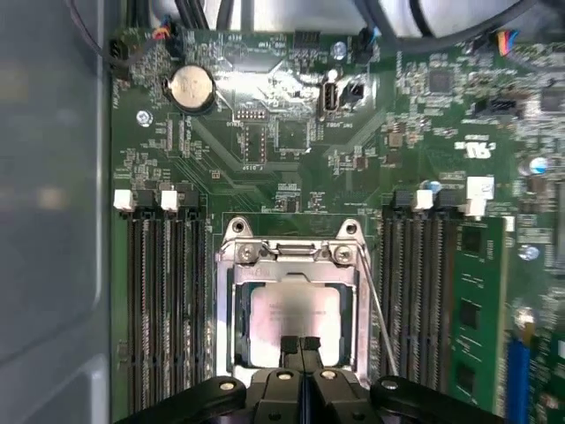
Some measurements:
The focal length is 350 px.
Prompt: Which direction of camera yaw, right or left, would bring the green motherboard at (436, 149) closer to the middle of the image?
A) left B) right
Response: B

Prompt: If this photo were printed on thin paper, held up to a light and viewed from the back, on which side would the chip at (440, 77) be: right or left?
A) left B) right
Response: A

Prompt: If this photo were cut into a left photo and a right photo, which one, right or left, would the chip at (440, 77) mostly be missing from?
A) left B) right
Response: A

